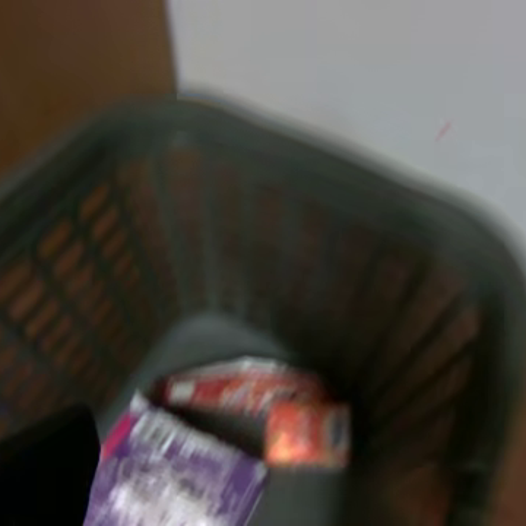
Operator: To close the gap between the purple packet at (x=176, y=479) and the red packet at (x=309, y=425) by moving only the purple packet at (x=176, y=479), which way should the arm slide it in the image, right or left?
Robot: Right.
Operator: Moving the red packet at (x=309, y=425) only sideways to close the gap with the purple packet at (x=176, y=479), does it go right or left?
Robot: Left.
